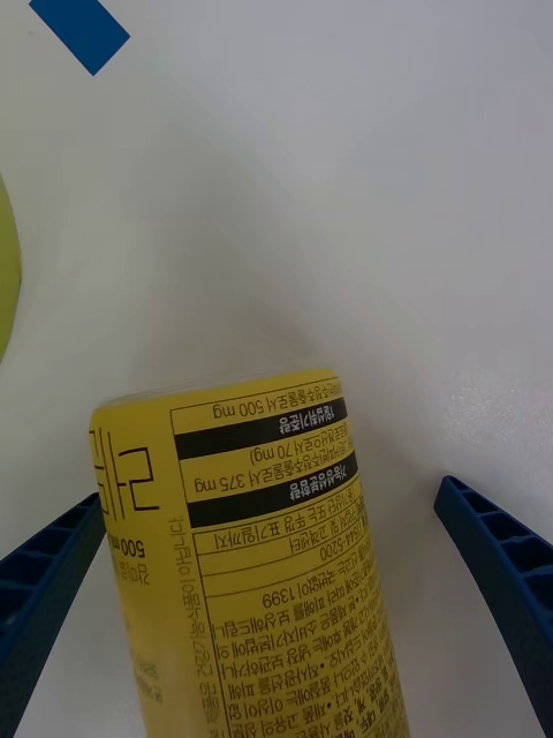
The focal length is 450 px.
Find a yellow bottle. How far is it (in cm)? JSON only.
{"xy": [247, 554], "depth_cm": 8.6}
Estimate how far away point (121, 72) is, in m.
0.157
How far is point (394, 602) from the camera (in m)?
0.143
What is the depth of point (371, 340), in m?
0.145
